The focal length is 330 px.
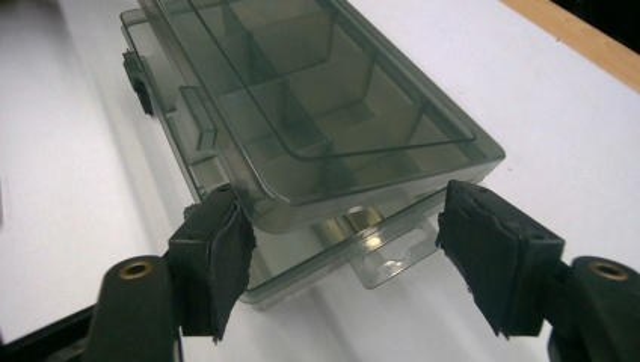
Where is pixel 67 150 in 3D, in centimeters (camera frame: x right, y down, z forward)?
(-14.8, -1.9, 19.1)

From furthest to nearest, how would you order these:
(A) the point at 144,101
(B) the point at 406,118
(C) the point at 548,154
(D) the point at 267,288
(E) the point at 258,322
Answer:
1. (C) the point at 548,154
2. (A) the point at 144,101
3. (B) the point at 406,118
4. (E) the point at 258,322
5. (D) the point at 267,288

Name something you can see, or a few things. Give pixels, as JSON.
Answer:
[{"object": "lid", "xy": [317, 97]}]

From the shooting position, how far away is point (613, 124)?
0.792 ft

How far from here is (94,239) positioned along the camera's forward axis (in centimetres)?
16.4

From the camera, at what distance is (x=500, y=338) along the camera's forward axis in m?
0.156

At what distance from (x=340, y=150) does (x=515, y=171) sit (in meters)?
0.131

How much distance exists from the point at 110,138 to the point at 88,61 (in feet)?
0.260

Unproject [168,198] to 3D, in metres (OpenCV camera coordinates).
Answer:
(-0.083, 0.009, 0.180)

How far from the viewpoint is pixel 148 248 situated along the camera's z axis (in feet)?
0.540

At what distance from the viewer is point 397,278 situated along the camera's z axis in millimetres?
168

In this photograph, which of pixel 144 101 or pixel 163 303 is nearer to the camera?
pixel 163 303

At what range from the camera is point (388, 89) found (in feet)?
0.651

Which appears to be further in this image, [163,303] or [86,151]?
[86,151]

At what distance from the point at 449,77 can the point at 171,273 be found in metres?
0.253

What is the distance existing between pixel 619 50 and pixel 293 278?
410mm

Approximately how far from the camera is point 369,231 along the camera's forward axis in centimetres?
13.6

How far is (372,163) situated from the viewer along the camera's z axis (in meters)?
0.152
